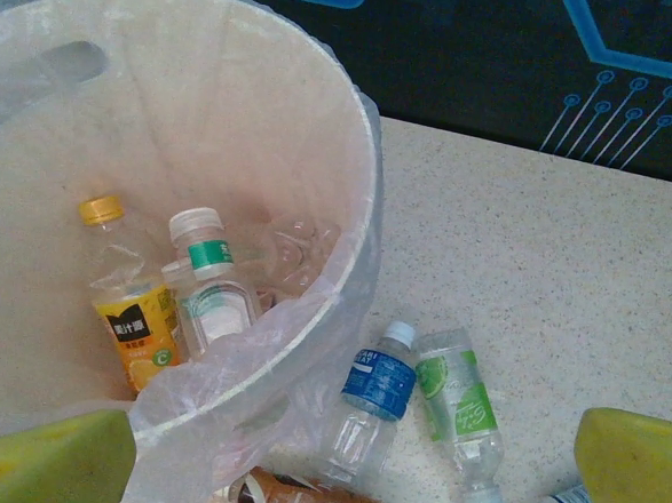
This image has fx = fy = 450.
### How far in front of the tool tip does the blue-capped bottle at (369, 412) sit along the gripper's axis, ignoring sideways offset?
approx. 23.2 cm

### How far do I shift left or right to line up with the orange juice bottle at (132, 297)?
17.5 cm to the left

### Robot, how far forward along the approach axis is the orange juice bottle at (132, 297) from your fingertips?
approx. 24.1 cm

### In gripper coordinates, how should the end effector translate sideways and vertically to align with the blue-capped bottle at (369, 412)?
1.8 cm to the right and 22.1 cm down

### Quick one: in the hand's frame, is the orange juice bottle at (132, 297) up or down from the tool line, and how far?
11.0 cm down

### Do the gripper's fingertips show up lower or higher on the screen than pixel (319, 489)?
higher

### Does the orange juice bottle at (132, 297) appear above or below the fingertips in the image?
above

